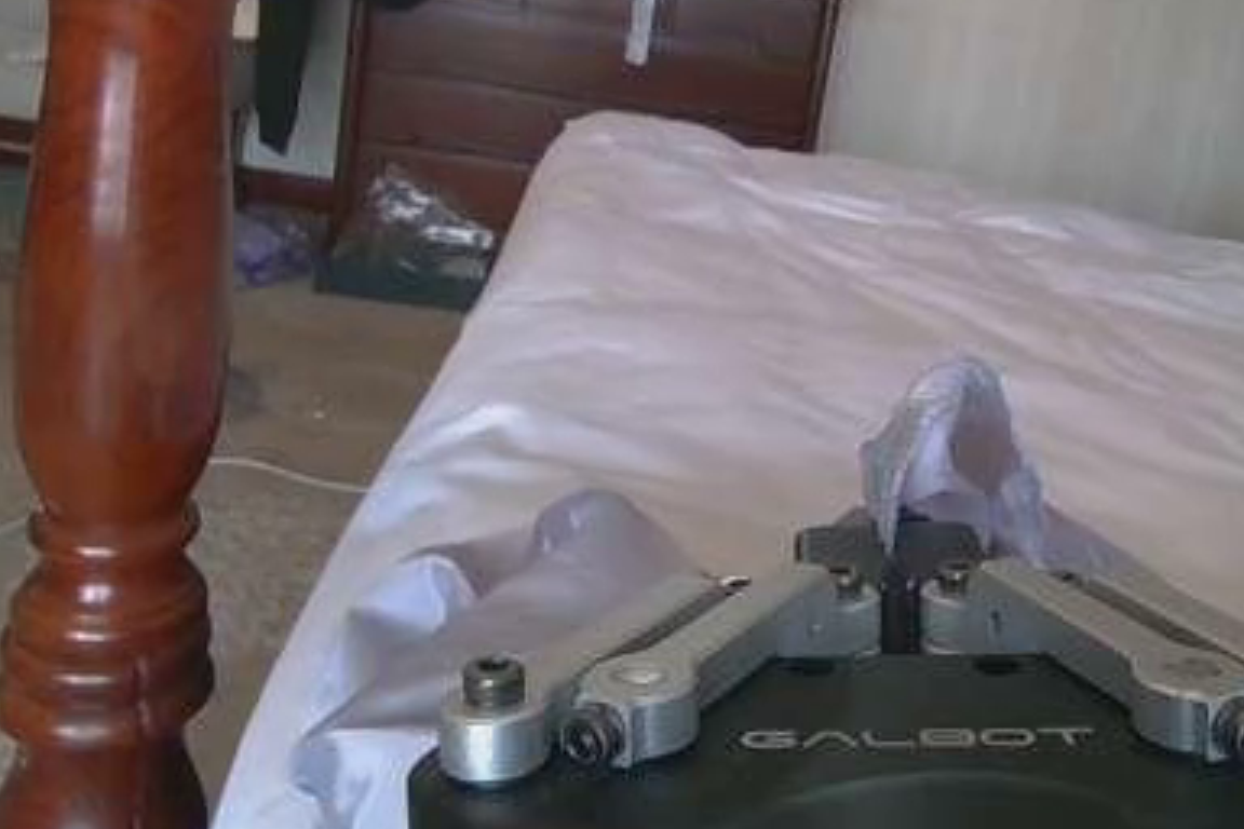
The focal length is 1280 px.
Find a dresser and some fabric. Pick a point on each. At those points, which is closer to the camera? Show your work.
Dresser: pixel (461, 89), depth ≈ 312.8 cm
Fabric: pixel (707, 315), depth ≈ 86.0 cm
Comparison: 86.0 < 312.8
Answer: fabric
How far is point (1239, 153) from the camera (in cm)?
395.0
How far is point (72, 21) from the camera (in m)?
0.571
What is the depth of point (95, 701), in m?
0.634
